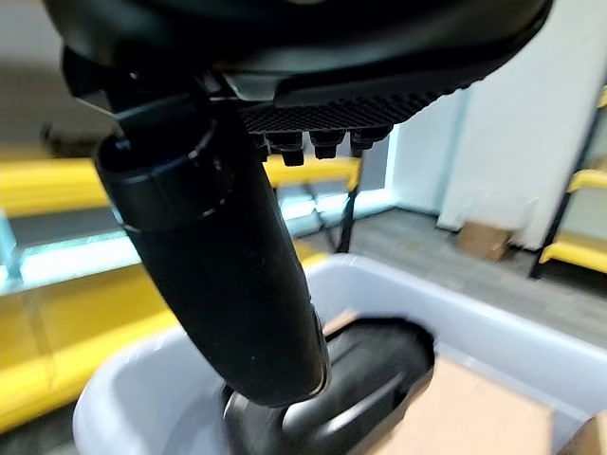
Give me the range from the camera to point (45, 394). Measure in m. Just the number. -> 0.518
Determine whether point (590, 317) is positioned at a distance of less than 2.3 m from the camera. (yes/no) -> Yes.
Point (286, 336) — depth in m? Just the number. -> 0.075
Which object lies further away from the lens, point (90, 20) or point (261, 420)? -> point (261, 420)
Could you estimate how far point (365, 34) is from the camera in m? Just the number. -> 0.044
